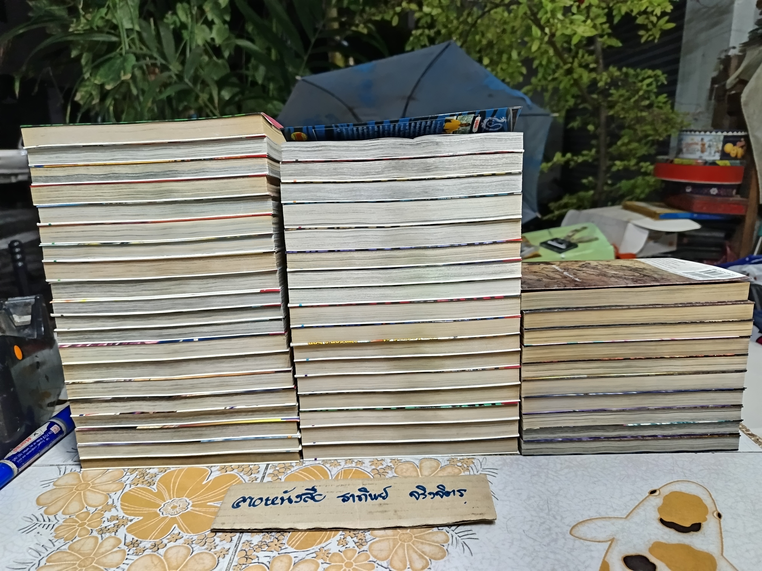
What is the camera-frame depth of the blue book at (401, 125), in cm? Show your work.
Opposite edges: (283, 133), (516, 119)
True size across the view ~ 19.9 cm
Size in the image = sqrt((516 - 283)**2 + (133 - 119)**2) = 233 px
Focal length ~ 530 px
Depth = focal length * true size / size in the image = 530 * 19.9 / 233 = 45.3 cm
